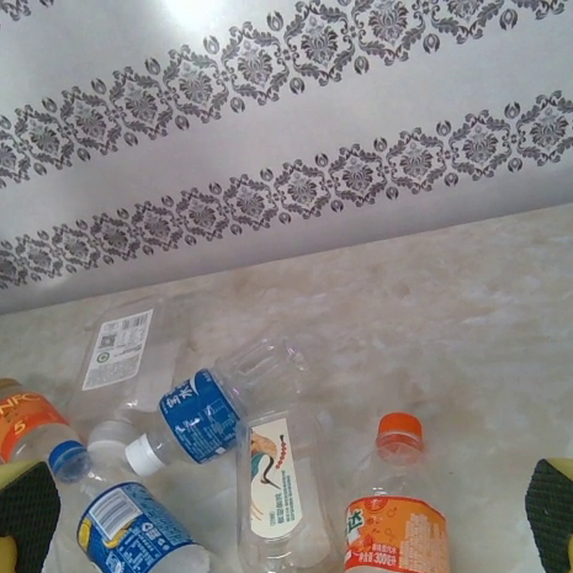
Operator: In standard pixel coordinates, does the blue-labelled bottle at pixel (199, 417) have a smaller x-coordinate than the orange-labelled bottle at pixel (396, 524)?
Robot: yes
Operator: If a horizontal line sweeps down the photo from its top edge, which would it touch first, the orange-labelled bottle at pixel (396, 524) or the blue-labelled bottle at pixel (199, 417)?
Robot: the blue-labelled bottle
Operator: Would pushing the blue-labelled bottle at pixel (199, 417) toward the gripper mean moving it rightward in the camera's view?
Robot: yes
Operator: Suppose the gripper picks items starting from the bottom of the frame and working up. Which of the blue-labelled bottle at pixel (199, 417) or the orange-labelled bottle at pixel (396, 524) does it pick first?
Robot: the orange-labelled bottle
